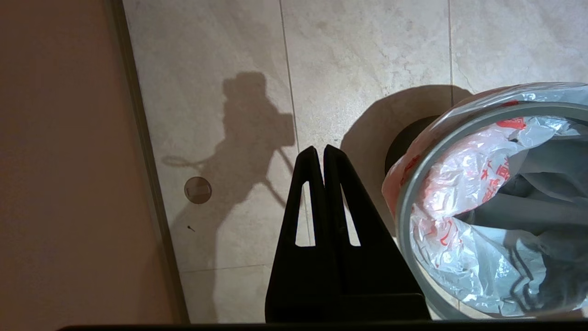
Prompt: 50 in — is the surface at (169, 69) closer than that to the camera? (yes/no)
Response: Yes.

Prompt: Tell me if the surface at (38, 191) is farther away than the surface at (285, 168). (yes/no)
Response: No.

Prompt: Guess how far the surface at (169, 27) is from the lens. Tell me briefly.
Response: Estimated at 24.0 in.

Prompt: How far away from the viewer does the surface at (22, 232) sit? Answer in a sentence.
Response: It's about 13.5 in away.

